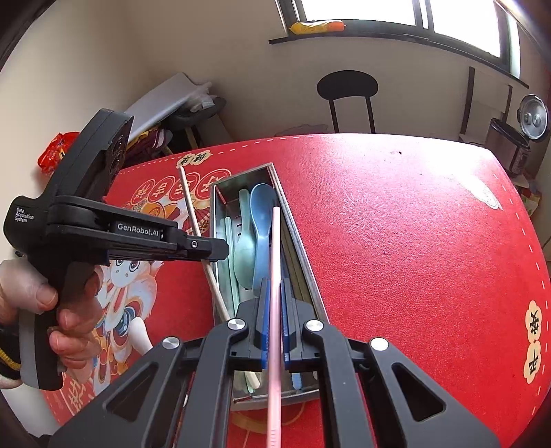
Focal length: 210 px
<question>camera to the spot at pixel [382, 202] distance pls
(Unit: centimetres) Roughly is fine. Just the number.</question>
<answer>26</answer>
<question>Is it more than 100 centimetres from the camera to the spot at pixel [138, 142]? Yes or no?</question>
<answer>No.</answer>
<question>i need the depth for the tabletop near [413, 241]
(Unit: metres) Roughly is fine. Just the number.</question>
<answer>0.21</answer>
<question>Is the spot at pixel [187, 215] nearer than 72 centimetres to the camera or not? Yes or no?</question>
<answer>Yes.</answer>
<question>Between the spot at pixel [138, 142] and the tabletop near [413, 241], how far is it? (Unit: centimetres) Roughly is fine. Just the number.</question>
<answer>96</answer>
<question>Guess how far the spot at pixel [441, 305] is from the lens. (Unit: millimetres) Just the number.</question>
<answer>160</answer>
